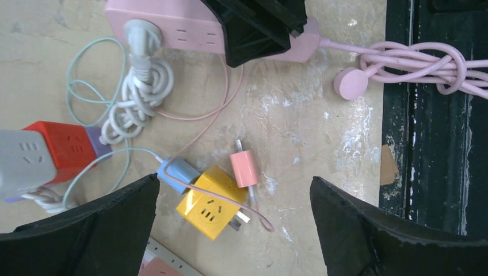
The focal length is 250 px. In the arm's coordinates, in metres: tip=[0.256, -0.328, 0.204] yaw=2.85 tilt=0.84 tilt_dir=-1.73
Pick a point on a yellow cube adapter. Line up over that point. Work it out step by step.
Yellow cube adapter: pixel (205, 210)
Going straight down, the gripper lands at: (260, 156)
Gap right in the image: about -0.058 m
Gap up in the image: about -0.059 m
Image right, in the arm's axes = (cos(yaw), sin(yaw)) = (cos(2.85), sin(2.85)) = (-0.958, 0.287)
Image up, in the arm's axes = (-sin(yaw), cos(yaw)) = (-0.287, -0.958)
Move = gap right * image right + gap up * image up = -0.058 * (-0.958, 0.287) + (-0.059) * (-0.287, -0.958) = (0.072, 0.040) m
Goal = tip + move = (0.256, -0.328) + (0.072, 0.040) = (0.328, -0.288) m
Distance to move = sqrt(0.072^2 + 0.040^2) = 0.082 m
Lined up before moving (within 0.02 m)? 0.082 >= 0.02, so no
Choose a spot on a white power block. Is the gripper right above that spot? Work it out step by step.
White power block: pixel (27, 169)
Going straight down, the gripper lands at: (260, 156)
Gap right in the image: about -0.206 m
Gap up in the image: about -0.006 m
Image right, in the arm's axes = (cos(yaw), sin(yaw)) = (cos(2.85), sin(2.85)) = (-0.958, 0.287)
Image up, in the arm's axes = (-sin(yaw), cos(yaw)) = (-0.287, -0.958)
Move = gap right * image right + gap up * image up = -0.206 * (-0.958, 0.287) + (-0.006) * (-0.287, -0.958) = (0.199, -0.053) m
Goal = tip + move = (0.256, -0.328) + (0.199, -0.053) = (0.455, -0.381) m
Distance to move = sqrt(0.199^2 + (-0.053)^2) = 0.206 m
Lined up (within 0.02 m)? 0.206 >= 0.02, so no
